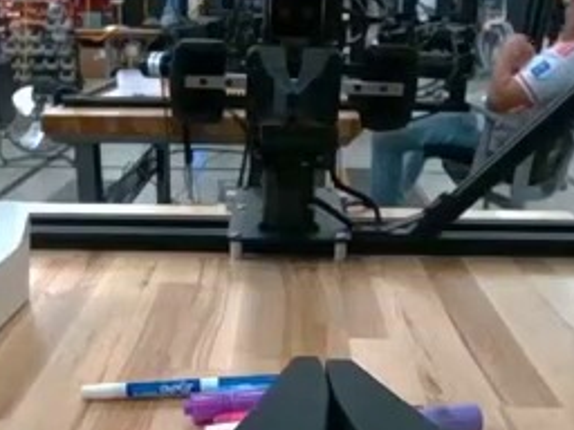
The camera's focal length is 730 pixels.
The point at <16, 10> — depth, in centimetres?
439.5 centimetres
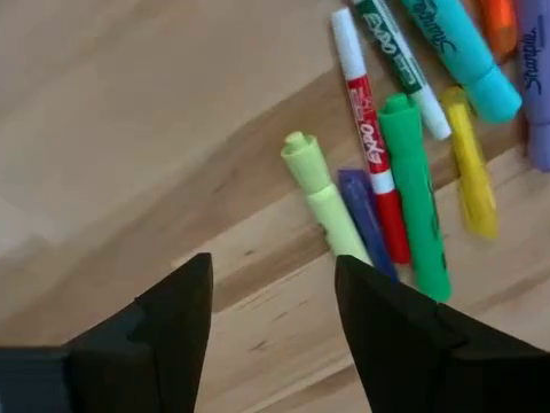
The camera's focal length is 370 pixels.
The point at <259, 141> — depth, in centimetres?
18.8 centimetres
